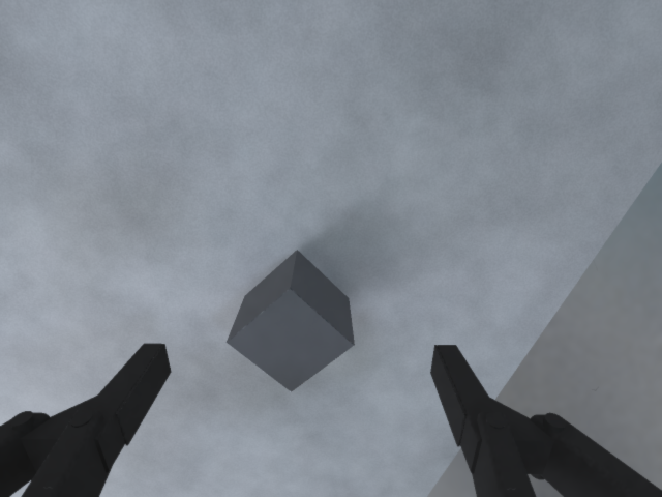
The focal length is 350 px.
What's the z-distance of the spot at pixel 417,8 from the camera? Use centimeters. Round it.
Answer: I'd say 12 centimeters.
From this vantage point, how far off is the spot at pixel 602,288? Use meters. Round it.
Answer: 0.17 meters, roughly.
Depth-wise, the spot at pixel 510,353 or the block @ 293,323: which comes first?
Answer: The nearer one is the block @ 293,323.
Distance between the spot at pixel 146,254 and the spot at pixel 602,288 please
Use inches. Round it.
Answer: approx 8 inches
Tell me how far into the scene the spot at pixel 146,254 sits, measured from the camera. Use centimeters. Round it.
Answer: Roughly 16 centimeters from the viewpoint.
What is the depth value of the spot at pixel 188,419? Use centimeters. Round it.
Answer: Roughly 20 centimeters from the viewpoint.
